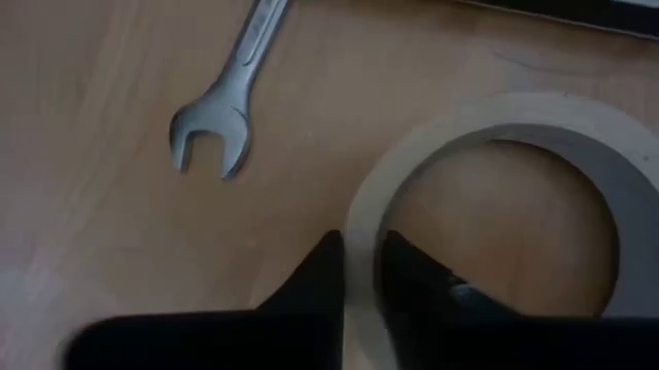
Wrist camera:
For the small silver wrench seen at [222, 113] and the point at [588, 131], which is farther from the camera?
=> Looks like the small silver wrench seen at [222, 113].
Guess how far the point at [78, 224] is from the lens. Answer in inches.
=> About 5.0 inches from the camera.
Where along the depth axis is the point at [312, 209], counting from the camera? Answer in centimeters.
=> That's 12.0 centimeters.
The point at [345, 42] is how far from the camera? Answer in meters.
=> That's 0.119 meters.
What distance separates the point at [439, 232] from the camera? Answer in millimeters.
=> Somewhere near 117 millimeters.
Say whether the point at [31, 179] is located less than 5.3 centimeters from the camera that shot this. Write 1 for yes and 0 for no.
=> 0
